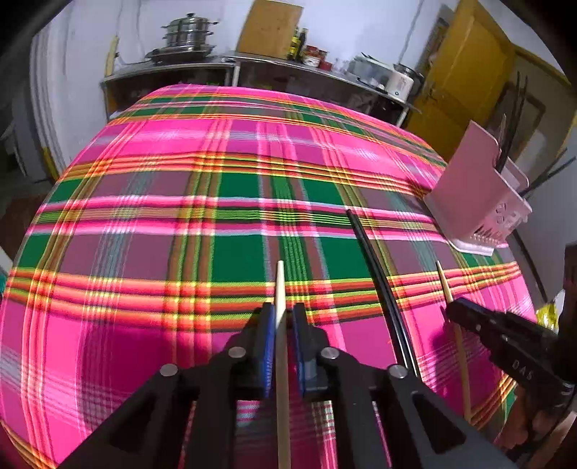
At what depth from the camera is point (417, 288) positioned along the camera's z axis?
0.165 metres

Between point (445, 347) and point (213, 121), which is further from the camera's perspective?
point (213, 121)

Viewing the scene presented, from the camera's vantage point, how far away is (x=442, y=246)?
0.209 m

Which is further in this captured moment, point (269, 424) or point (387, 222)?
point (387, 222)

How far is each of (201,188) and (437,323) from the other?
9.14 inches

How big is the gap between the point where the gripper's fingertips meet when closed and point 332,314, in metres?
0.031

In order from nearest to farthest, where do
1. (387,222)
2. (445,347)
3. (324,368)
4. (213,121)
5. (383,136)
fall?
(324,368) < (445,347) < (387,222) < (213,121) < (383,136)

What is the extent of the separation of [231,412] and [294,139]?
286mm

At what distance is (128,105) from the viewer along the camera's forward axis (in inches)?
32.06

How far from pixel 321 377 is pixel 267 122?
0.316 m

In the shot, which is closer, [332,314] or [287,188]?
[332,314]

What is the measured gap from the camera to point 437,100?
3.211 feet

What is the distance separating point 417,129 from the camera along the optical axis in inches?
46.94

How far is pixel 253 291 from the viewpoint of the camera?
5.27 inches

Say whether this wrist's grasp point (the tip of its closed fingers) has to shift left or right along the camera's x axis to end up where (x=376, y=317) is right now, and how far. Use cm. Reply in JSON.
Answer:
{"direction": "right", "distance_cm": 6.3}

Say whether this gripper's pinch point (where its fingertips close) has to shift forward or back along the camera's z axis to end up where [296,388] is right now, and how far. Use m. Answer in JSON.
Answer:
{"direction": "back", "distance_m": 0.026}

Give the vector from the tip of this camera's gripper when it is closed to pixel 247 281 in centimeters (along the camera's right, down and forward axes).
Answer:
(-2.4, -1.7, 0.6)

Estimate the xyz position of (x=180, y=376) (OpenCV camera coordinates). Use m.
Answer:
(-0.037, 0.044, 0.063)

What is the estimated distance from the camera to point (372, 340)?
0.131m

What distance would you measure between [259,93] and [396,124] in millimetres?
1169

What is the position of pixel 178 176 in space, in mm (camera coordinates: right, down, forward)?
(-97, -68, 176)

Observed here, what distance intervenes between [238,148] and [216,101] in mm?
193

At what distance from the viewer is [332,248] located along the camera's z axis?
0.551ft

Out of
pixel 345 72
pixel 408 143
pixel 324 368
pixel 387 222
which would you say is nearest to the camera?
pixel 324 368

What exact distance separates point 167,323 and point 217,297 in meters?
0.034

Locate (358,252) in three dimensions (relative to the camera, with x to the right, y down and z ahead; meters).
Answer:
(0.058, 0.000, 0.172)

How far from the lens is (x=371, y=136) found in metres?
0.353
